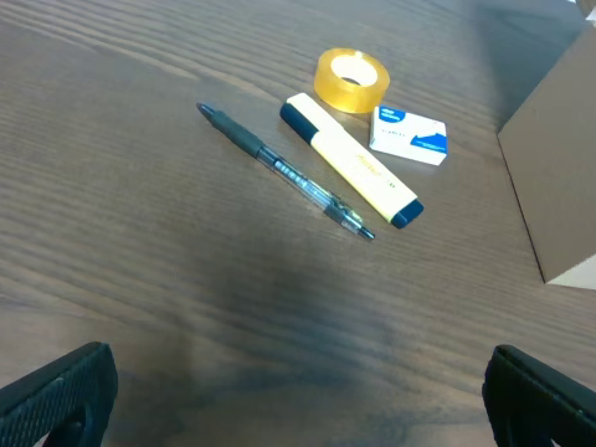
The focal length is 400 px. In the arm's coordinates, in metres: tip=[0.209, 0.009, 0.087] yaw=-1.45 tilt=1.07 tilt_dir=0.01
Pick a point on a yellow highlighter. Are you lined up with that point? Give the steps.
Yellow highlighter: pixel (361, 169)
Spot straight below the gripper: (247, 427)
Error right in the picture ≈ 0.058 m
Error up in the picture ≈ 0.147 m
Picture right, in the arm's axes = (cos(yaw), sin(yaw)) = (cos(-1.45), sin(-1.45)) = (0.121, -0.993)
Picture up, in the arm's axes = (-sin(yaw), cos(yaw)) = (0.993, 0.121)
Move = error right × picture right + error up × picture up = 0.058 × (0.121, -0.993) + 0.147 × (0.993, 0.121) = (0.153, -0.040) m
Target = tip + move = (0.209, 0.009) + (0.153, -0.040) = (0.362, -0.031) m
Length of the move = √(0.153² + (-0.040)²) = 0.158 m
Lined up (within 0.02 m)? 0.158 ≥ 0.02, so no
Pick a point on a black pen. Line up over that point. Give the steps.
Black pen: pixel (246, 140)
Spot straight below the gripper: (247, 427)
Error right in the picture ≈ -0.015 m
Error up in the picture ≈ 0.161 m
Picture right, in the arm's axes = (cos(yaw), sin(yaw)) = (cos(-1.45), sin(-1.45)) = (0.121, -0.993)
Picture up, in the arm's axes = (-sin(yaw), cos(yaw)) = (0.993, 0.121)
Move = error right × picture right + error up × picture up = -0.015 × (0.121, -0.993) + 0.161 × (0.993, 0.121) = (0.158, 0.034) m
Target = tip + move = (0.209, 0.009) + (0.158, 0.034) = (0.367, 0.043) m
Length of the move = √(0.158² + 0.034²) = 0.162 m
Already lined up (within 0.02 m)? 0.162 ≥ 0.02, so no
